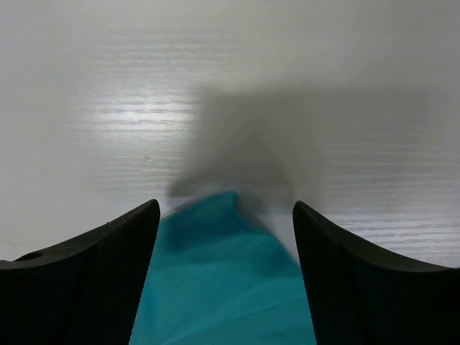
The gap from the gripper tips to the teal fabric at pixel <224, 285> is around 5 centimeters.
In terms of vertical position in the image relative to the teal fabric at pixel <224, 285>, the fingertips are further up.
